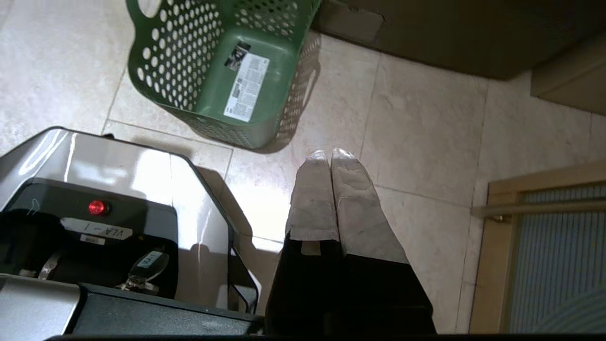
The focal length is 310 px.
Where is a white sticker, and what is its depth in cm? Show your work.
Pixel: (255, 63)
Edge pixels: (233, 82), (259, 91)
Size in pixels = √((259 - 233)² + (91 - 82)²) = 28 px
True size ≈ 7.2 cm
Distance = focal length · true size / size in pixels = 310 · 7.2 / 28 = 79.7 cm
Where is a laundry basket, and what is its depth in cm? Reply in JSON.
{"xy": [215, 50], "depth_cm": 81.1}
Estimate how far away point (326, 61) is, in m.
0.86
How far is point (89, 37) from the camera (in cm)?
81.2
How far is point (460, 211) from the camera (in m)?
0.83
